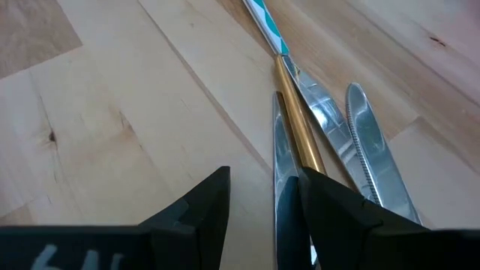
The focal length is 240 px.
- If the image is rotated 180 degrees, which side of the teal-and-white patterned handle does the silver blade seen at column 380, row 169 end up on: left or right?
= left
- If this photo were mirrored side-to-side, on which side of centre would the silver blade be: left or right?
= left
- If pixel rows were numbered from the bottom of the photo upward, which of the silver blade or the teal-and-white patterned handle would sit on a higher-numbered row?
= the teal-and-white patterned handle
